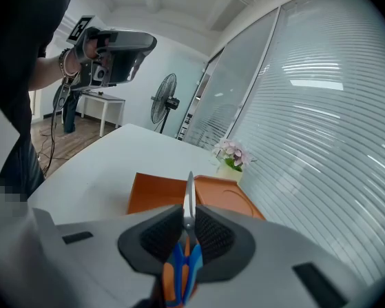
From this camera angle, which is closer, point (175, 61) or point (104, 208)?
point (104, 208)

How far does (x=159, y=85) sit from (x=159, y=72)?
304 millimetres

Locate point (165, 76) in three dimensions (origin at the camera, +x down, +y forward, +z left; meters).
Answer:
(-1.727, 1.982, 0.589)

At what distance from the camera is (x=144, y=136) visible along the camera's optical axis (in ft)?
1.657

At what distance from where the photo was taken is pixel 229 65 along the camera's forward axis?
914mm

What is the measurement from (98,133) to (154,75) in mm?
1693

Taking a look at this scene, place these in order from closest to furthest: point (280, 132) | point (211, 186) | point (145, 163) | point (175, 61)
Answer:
point (211, 186) < point (145, 163) < point (280, 132) < point (175, 61)

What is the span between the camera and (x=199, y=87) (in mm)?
2188

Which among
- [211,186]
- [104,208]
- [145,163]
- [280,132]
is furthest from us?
[280,132]

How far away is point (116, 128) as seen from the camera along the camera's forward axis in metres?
2.107

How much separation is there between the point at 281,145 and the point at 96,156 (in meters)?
0.657

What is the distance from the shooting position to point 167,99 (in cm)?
137.2

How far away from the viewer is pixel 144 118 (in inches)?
88.16

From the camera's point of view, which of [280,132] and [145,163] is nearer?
[145,163]

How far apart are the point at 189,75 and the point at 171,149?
2.354m

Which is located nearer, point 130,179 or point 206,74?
point 130,179

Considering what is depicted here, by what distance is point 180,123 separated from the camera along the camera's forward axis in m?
2.465

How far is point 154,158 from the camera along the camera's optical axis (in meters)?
0.367

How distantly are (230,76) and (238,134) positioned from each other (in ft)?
2.122

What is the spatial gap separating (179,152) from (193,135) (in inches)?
36.02

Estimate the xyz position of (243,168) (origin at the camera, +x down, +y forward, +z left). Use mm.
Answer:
(78, 533, -277)

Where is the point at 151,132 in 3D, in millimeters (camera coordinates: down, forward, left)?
(-133, 610, 250)

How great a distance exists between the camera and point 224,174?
40.4 centimetres
